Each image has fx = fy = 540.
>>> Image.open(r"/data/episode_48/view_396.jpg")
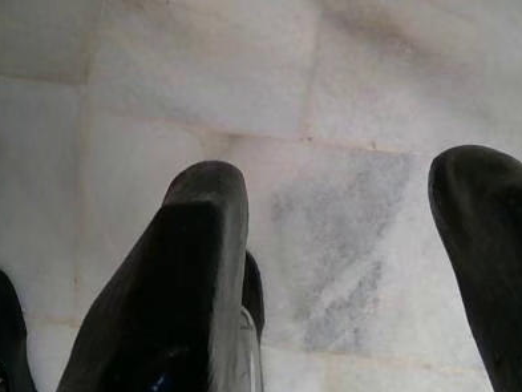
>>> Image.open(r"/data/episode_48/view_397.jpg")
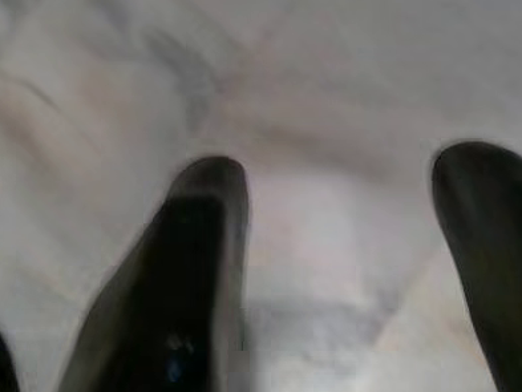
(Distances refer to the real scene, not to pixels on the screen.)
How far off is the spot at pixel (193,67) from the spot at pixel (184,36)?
45 millimeters

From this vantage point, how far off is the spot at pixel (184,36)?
Looks like 704 millimeters.

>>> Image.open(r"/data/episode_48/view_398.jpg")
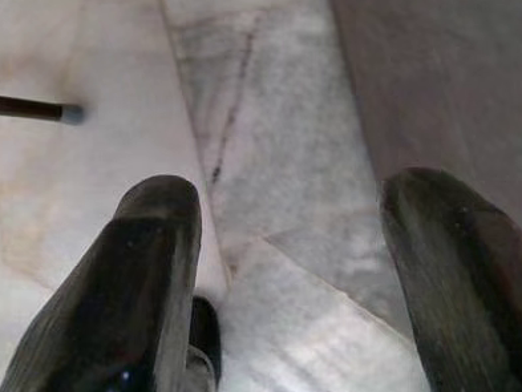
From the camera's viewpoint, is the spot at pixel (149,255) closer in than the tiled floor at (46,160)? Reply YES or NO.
YES.

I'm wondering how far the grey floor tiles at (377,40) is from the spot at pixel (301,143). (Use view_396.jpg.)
roughly 162 millimeters

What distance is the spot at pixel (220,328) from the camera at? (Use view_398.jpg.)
I'd say 670 millimeters.

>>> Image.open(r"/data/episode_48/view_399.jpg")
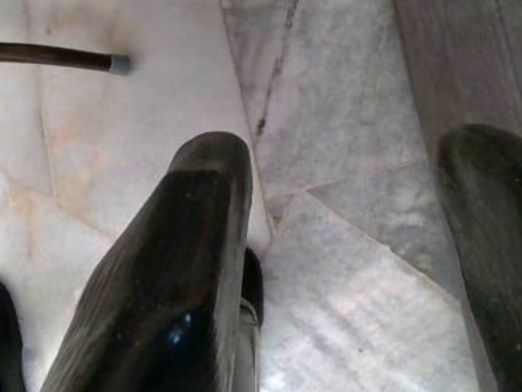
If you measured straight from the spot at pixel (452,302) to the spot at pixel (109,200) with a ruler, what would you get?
Straight line: 439 millimeters.

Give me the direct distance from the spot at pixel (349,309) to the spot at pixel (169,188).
My estimate is 619 millimeters.

